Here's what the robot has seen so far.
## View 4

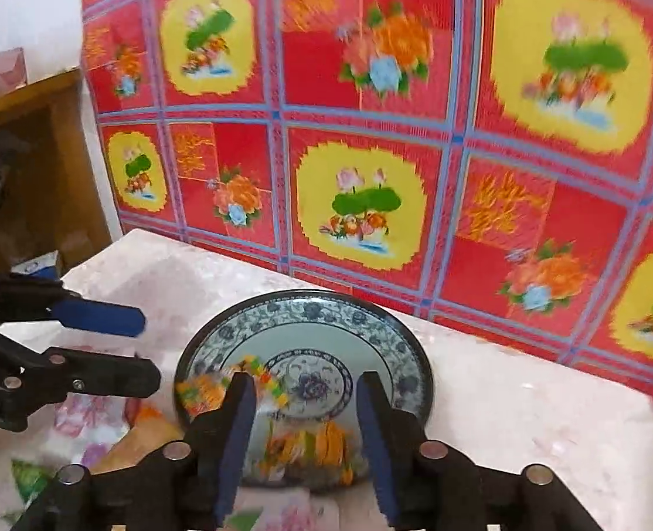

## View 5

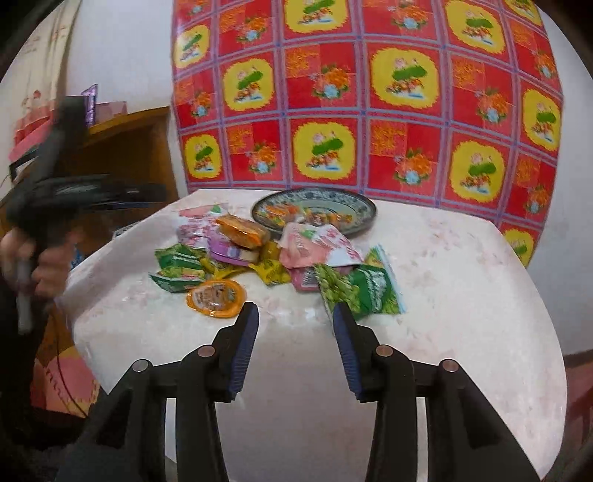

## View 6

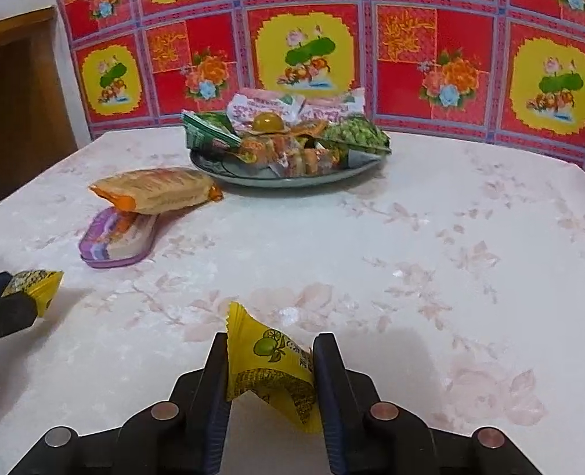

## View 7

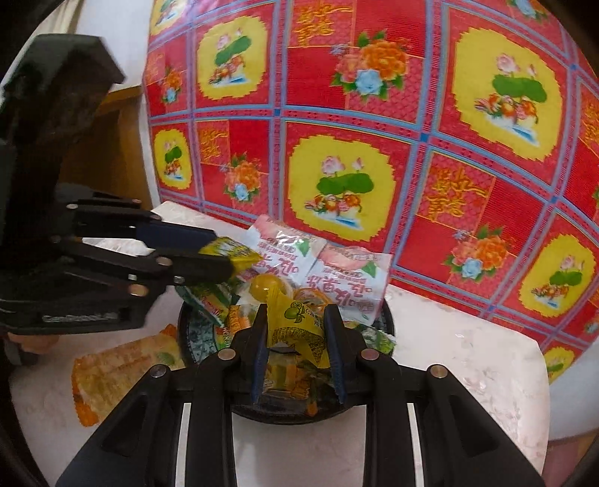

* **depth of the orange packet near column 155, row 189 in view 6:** 20.6cm.
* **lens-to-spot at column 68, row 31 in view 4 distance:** 31.7cm.
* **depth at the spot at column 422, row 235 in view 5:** 26.4cm.
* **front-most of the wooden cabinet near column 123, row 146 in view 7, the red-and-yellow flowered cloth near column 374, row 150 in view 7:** The red-and-yellow flowered cloth.
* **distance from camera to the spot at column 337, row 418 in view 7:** 12.6cm.
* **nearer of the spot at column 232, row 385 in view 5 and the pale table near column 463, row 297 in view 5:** The spot at column 232, row 385 in view 5.
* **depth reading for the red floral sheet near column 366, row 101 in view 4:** 24.4cm.
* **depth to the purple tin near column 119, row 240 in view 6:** 19.7cm.
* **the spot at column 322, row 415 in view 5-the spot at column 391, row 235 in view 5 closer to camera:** The spot at column 322, row 415 in view 5.
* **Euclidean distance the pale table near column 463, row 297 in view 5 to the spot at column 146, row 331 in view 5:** 28.3cm.
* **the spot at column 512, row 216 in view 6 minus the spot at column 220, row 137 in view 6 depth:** -5.7cm.
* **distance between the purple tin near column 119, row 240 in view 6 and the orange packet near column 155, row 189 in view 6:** 3.8cm.
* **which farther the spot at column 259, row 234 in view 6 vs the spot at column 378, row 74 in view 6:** The spot at column 378, row 74 in view 6.
